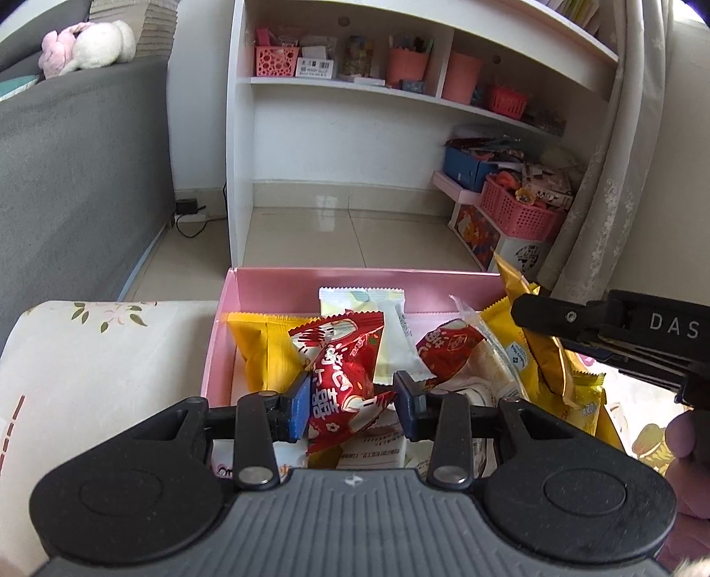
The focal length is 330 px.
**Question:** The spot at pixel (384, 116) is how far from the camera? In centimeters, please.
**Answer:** 92.2 cm.

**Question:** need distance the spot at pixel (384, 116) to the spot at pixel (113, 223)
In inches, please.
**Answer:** 32.4 in.

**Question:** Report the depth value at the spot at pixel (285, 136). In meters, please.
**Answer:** 0.919 m.

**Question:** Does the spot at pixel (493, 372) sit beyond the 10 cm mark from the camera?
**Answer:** Yes.

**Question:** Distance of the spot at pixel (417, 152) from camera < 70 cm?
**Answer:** No.

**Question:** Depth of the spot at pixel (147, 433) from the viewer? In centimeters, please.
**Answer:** 7.0 cm.

